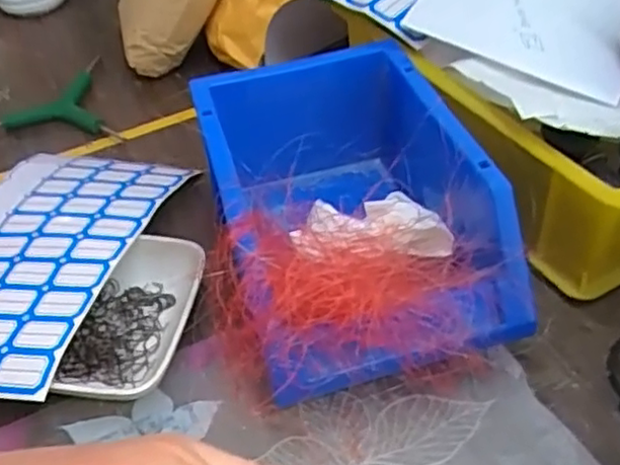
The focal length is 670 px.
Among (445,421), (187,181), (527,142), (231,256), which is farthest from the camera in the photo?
(187,181)

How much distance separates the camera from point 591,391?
305 mm

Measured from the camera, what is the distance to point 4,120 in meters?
0.48

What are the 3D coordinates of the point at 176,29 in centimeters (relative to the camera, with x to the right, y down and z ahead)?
(-10.0, -15.3, 50.6)

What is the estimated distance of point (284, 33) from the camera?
18.62 inches

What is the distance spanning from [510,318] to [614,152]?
10.6 centimetres

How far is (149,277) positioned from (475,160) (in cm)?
18.1

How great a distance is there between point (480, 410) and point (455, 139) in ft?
0.41

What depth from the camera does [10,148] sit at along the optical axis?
1.588ft

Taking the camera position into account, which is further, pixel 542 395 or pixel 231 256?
pixel 542 395

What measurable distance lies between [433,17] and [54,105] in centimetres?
27.7

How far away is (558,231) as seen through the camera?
332 millimetres

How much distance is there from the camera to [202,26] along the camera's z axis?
51.9 centimetres

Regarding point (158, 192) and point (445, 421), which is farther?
point (158, 192)

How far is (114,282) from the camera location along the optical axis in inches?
14.30

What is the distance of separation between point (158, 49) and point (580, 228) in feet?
1.12

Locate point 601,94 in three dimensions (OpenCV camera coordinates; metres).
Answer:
(0.147, -0.070, 0.344)

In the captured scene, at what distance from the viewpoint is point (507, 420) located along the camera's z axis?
298 millimetres

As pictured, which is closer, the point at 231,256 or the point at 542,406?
the point at 231,256

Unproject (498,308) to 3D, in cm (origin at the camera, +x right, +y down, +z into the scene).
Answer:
(8.2, 3.3, 29.3)

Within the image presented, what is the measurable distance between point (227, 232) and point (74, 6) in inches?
18.85

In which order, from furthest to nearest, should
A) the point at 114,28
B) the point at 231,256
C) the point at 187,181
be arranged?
the point at 114,28, the point at 187,181, the point at 231,256

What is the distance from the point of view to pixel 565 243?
0.33 m
